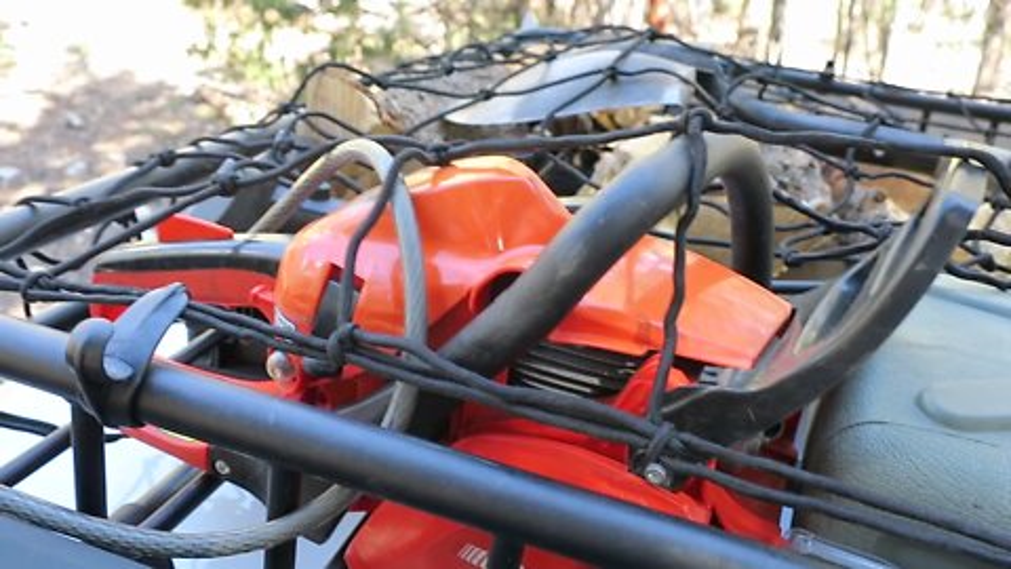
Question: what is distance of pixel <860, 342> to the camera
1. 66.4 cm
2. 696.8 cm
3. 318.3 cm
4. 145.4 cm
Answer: 1

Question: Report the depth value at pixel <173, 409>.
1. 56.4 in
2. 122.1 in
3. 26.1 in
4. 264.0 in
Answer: 3

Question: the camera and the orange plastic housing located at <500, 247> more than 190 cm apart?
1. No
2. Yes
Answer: 1

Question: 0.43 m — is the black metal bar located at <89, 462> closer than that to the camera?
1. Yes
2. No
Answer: 2

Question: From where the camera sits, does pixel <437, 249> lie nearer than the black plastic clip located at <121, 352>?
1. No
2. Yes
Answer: 1

